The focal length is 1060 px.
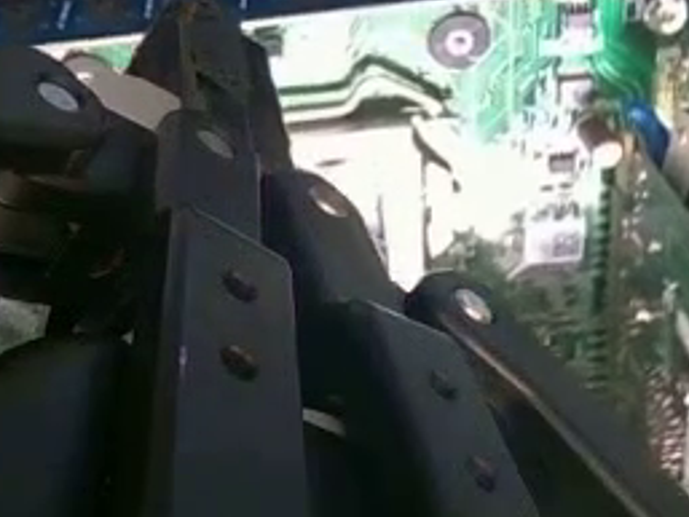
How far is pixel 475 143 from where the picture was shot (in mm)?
225

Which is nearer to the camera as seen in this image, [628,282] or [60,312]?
[60,312]

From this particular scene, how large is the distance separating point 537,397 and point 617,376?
14.6cm

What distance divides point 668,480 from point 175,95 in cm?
6.8

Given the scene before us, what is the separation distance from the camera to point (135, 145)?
4.55 inches

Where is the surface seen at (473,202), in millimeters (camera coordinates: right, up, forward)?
(27, 13, 234)

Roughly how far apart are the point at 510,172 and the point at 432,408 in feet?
0.478

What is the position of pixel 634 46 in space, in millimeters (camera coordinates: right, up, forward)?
(56, 42, 215)

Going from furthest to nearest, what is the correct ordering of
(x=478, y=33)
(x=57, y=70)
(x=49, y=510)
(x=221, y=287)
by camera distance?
(x=478, y=33) → (x=57, y=70) → (x=221, y=287) → (x=49, y=510)

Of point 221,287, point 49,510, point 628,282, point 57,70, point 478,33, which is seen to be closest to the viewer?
point 49,510

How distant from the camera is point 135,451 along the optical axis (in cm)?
7.3

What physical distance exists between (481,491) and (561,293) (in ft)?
0.563

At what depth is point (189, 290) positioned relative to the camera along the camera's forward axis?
87 millimetres

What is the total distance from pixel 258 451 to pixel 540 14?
15.3cm

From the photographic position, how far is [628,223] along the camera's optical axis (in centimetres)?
22.3

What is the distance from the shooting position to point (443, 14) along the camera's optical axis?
207 mm

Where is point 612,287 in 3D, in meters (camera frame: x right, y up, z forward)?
(0.057, -0.005, 0.244)

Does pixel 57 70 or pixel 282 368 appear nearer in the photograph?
pixel 282 368

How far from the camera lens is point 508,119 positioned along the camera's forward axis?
0.731ft

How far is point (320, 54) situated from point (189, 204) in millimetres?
113

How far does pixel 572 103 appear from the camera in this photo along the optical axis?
8.73 inches

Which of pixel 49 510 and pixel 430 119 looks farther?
pixel 430 119

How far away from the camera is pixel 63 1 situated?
176 mm
